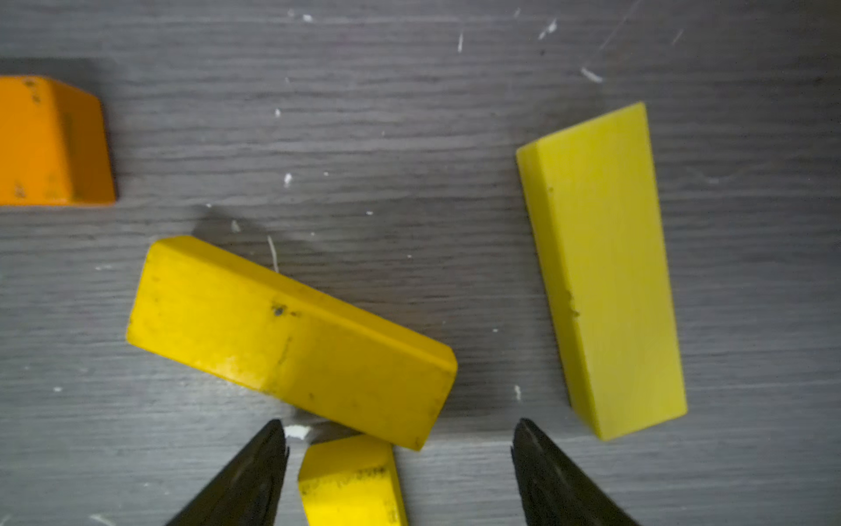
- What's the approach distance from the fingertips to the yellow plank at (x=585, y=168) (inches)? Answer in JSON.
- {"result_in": 0.7}
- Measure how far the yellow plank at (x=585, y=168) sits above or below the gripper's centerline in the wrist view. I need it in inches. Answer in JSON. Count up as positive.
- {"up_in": 2.9}
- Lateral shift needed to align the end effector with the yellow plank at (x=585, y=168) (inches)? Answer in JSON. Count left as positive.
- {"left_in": -1.8}
